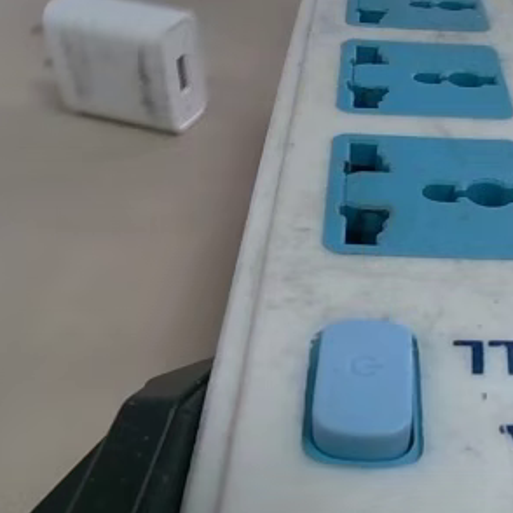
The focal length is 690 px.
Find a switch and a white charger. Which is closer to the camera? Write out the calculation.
Switch: pixel (363, 398), depth ≈ 7.4 cm
White charger: pixel (126, 54), depth ≈ 18.1 cm
Compare the depths: 7.4 < 18.1
Answer: switch
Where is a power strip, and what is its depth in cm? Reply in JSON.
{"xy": [452, 471], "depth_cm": 7.0}
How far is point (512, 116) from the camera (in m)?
0.13
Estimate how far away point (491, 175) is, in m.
0.11
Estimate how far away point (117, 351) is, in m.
0.13
